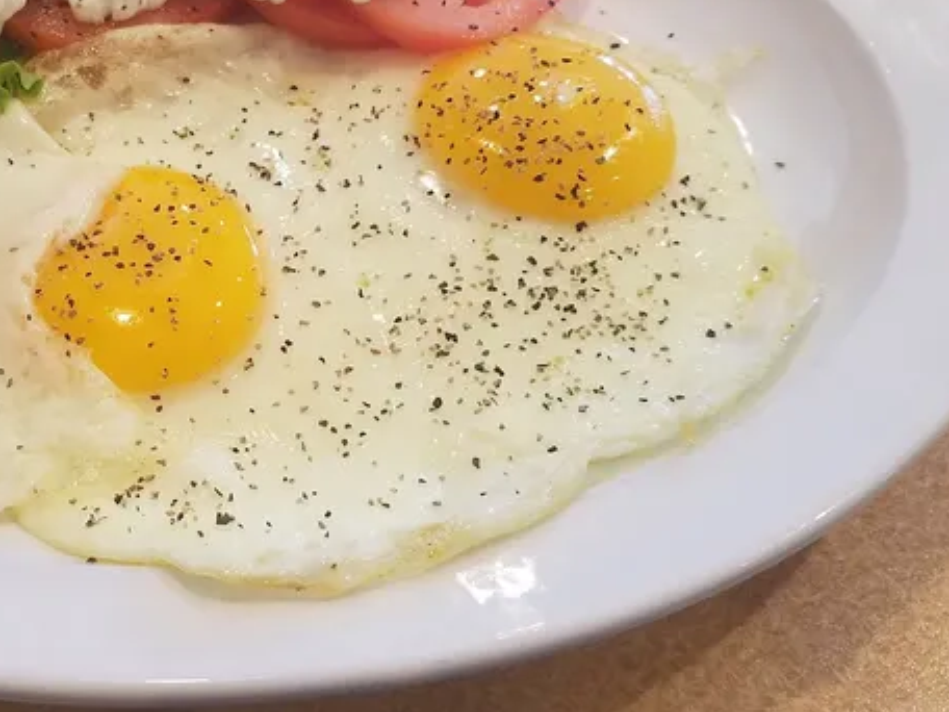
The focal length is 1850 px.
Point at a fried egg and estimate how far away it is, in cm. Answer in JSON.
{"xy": [400, 290], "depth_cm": 31.7}
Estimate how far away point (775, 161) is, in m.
0.343
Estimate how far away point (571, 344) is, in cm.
30.8
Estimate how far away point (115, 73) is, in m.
0.347
